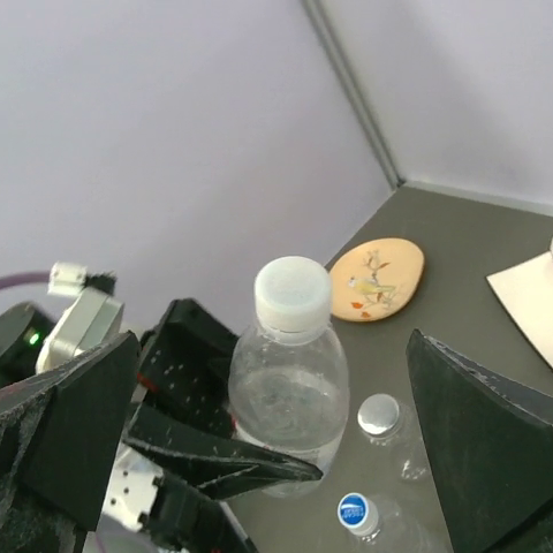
closer_to_gripper the white cap at (293, 285) or the slim bottle at (288, 383):
white cap
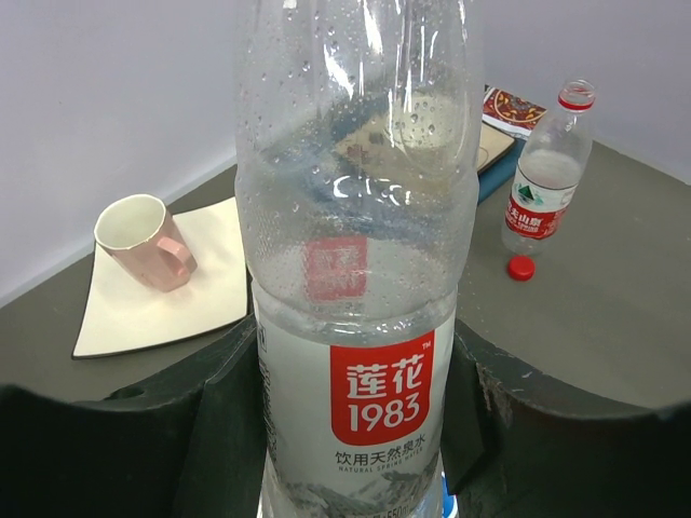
closer_to_gripper the labelled bottle at (553, 161) or the red label at (380, 383):
red label
